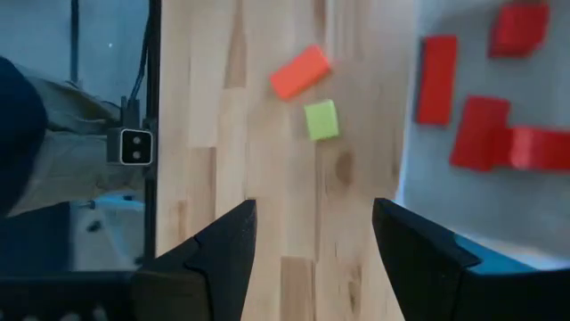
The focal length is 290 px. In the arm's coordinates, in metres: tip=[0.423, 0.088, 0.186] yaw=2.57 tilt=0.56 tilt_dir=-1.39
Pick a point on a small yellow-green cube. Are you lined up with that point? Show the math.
Small yellow-green cube: pixel (319, 111)
Going straight down, the gripper lands at: (377, 188)
Offset right in the picture ≈ -0.052 m
Offset up in the picture ≈ 0.076 m
Picture right, in the arm's axes = (cos(yaw), sin(yaw)) = (cos(2.57), sin(2.57)) = (-0.841, 0.541)
Picture up, in the arm's axes = (-sin(yaw), cos(yaw)) = (-0.541, -0.841)
Move = offset right * picture right + offset up * picture up = -0.052 * (-0.841, 0.541) + 0.076 * (-0.541, -0.841) = (0.003, -0.092) m
Target = tip + move = (0.423, 0.088) + (0.003, -0.092) = (0.426, -0.004) m
Length of the move = sqrt(0.003^2 + (-0.092)^2) = 0.092 m
Lined up (within 0.02 m)? 0.092 >= 0.02, so no
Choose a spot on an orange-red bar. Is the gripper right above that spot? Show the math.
Orange-red bar: pixel (297, 75)
Going straight down, the gripper lands at: (377, 188)
Offset right in the picture ≈ -0.075 m
Offset up in the picture ≈ 0.115 m
Picture right, in the arm's axes = (cos(yaw), sin(yaw)) = (cos(2.57), sin(2.57)) = (-0.841, 0.541)
Picture up, in the arm's axes = (-sin(yaw), cos(yaw)) = (-0.541, -0.841)
Move = offset right * picture right + offset up * picture up = -0.075 * (-0.841, 0.541) + 0.115 * (-0.541, -0.841) = (0.001, -0.137) m
Target = tip + move = (0.423, 0.088) + (0.001, -0.137) = (0.424, -0.049) m
Length of the move = sqrt(0.001^2 + (-0.137)^2) = 0.137 m
Lined up (within 0.02 m)? 0.137 >= 0.02, so no
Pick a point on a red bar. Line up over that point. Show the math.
Red bar: pixel (440, 45)
Going straight down, the gripper lands at: (377, 188)
Offset right in the picture ≈ 0.056 m
Offset up in the picture ≈ 0.124 m
Picture right, in the arm's axes = (cos(yaw), sin(yaw)) = (cos(2.57), sin(2.57)) = (-0.841, 0.541)
Picture up, in the arm's axes = (-sin(yaw), cos(yaw)) = (-0.541, -0.841)
Move = offset right * picture right + offset up * picture up = 0.056 * (-0.841, 0.541) + 0.124 * (-0.541, -0.841) = (-0.114, -0.074) m
Target = tip + move = (0.423, 0.088) + (-0.114, -0.074) = (0.309, 0.014) m
Length of the move = sqrt((-0.114)^2 + (-0.074)^2) = 0.136 m
Lined up to begin with (within 0.02 m)? 0.136 >= 0.02, so no
